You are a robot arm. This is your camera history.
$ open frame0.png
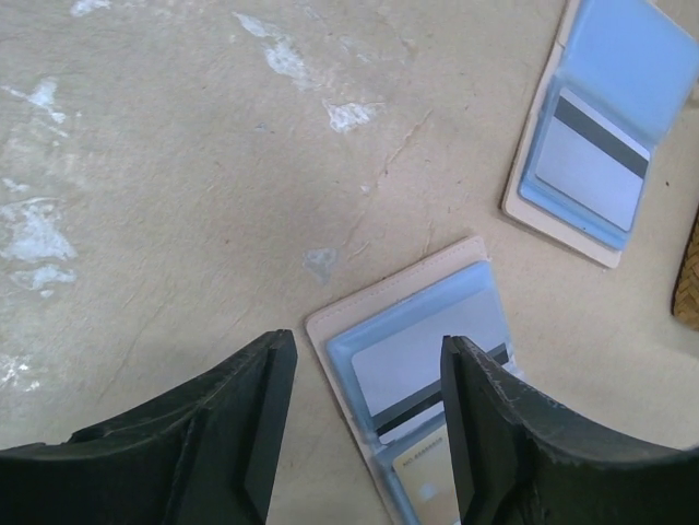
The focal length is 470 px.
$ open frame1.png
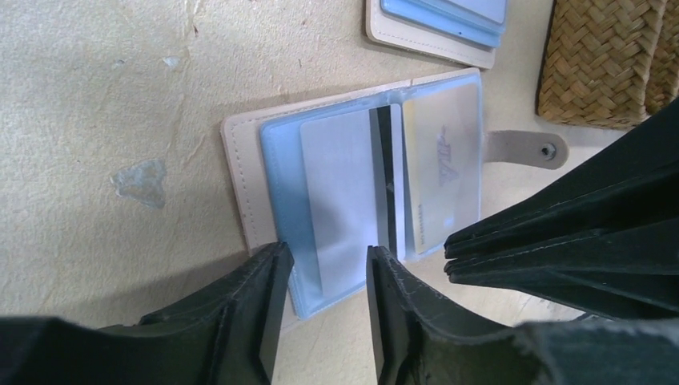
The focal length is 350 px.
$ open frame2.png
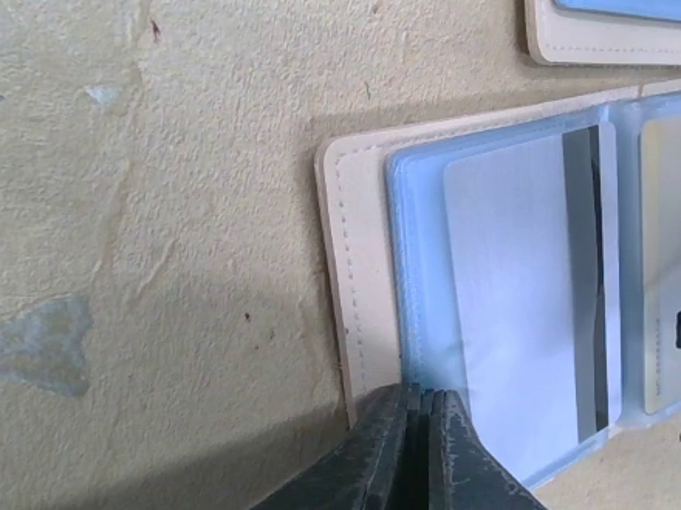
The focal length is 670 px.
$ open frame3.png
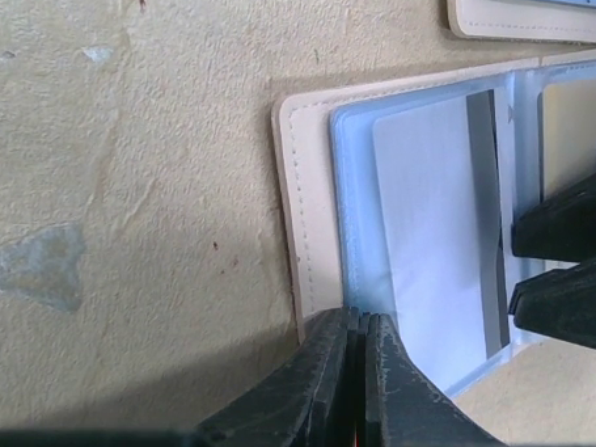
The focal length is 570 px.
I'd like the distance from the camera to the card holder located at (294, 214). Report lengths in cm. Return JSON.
{"estimate_cm": 13.7}
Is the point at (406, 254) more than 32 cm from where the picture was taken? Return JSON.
{"estimate": false}
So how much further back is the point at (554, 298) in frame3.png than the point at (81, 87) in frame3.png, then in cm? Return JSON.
{"estimate_cm": 2.6}
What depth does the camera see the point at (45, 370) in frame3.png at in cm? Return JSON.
{"estimate_cm": 12.0}
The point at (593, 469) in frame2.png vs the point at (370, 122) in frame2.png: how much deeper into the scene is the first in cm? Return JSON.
{"estimate_cm": 5.6}
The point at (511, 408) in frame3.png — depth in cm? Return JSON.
{"estimate_cm": 20.6}
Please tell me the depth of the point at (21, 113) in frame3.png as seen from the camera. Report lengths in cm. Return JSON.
{"estimate_cm": 11.0}
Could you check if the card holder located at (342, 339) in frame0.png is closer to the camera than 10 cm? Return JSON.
{"estimate": false}
